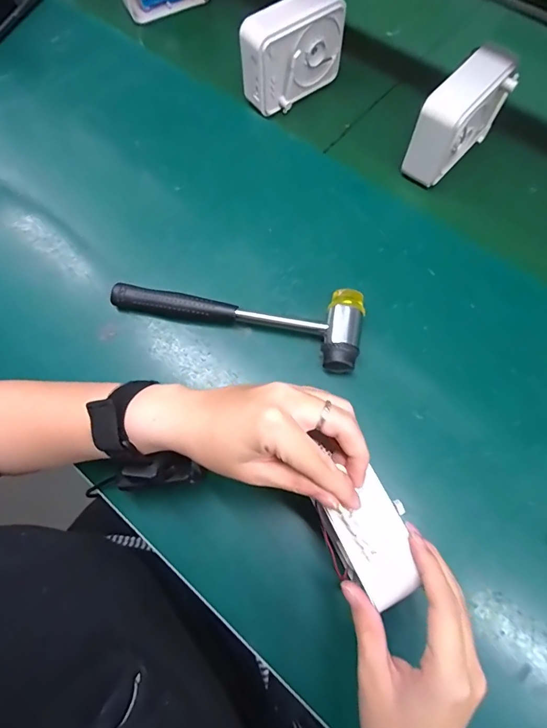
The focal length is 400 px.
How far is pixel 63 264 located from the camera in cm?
45.2

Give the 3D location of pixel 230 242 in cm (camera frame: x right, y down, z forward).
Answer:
(-4.8, -13.8, 45.8)

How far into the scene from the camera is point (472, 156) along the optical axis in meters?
0.491

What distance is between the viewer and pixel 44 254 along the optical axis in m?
0.462

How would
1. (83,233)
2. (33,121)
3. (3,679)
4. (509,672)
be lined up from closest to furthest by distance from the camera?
(3,679) → (509,672) → (83,233) → (33,121)

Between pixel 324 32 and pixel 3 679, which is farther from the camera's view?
pixel 324 32

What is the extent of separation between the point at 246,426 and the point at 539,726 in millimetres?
328

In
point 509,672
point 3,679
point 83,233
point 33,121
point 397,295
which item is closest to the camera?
point 3,679

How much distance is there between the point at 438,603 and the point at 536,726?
0.612 ft

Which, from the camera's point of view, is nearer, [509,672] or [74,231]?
[509,672]

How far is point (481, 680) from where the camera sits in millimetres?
226

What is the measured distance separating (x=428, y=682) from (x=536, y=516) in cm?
19.1

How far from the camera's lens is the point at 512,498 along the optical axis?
1.147 ft

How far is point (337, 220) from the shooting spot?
45.6 centimetres

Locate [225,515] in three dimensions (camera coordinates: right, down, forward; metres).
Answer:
(-0.048, 0.151, 0.402)

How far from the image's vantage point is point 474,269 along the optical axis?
0.435 metres

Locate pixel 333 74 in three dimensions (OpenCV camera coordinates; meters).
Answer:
(0.080, -0.388, 0.541)

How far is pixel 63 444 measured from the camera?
313 millimetres

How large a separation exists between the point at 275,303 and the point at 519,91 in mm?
560

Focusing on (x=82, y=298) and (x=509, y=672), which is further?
(x=82, y=298)

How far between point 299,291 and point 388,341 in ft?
0.347

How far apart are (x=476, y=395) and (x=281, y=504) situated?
21.7cm

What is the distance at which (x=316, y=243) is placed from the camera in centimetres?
44.7
